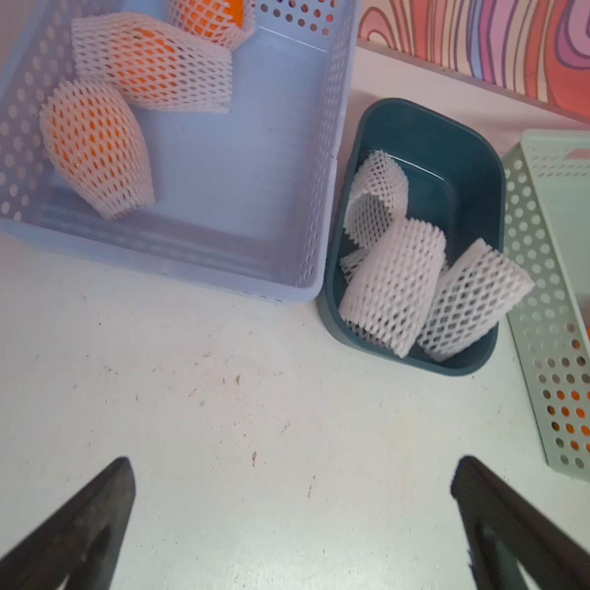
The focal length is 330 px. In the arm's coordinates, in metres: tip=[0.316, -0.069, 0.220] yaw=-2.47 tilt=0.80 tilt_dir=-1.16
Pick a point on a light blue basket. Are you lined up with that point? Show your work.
Light blue basket: at (234, 228)
Where the gripper would land if lowered straight down: (233, 424)
Error right in the picture ≈ -0.009 m
Error up in the picture ≈ 0.172 m
Picture right, in the arm's axes = (cos(yaw), sin(yaw)) = (cos(-2.47), sin(-2.47)) = (-0.783, -0.622)
Picture up, in the arm's axes = (-sin(yaw), cos(yaw)) = (0.622, -0.783)
Move = error right * picture right + error up * picture up = -0.009 * (-0.783, -0.622) + 0.172 * (0.622, -0.783) = (0.114, -0.129) m
Goal = tip + move = (0.316, -0.069) + (0.114, -0.129) = (0.430, -0.198) m
Length of the move = sqrt(0.114^2 + (-0.129)^2) = 0.172 m
Lined up (within 0.02 m)? 0.172 >= 0.02, so no
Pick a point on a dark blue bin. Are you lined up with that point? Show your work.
Dark blue bin: at (450, 162)
Where the gripper would land if lowered straight down: (233, 424)
Error right in the picture ≈ 0.227 m
Error up in the picture ≈ 0.260 m
Picture right, in the arm's axes = (cos(yaw), sin(yaw)) = (cos(-2.47), sin(-2.47)) = (-0.783, -0.622)
Picture up, in the arm's axes = (-sin(yaw), cos(yaw)) = (0.622, -0.783)
Move = error right * picture right + error up * picture up = 0.227 * (-0.783, -0.622) + 0.260 * (0.622, -0.783) = (-0.016, -0.345) m
Goal = tip + move = (0.316, -0.069) + (-0.016, -0.345) = (0.300, -0.414) m
Length of the move = sqrt((-0.016)^2 + (-0.345)^2) = 0.345 m
Lined up (within 0.02 m)? 0.345 >= 0.02, so no
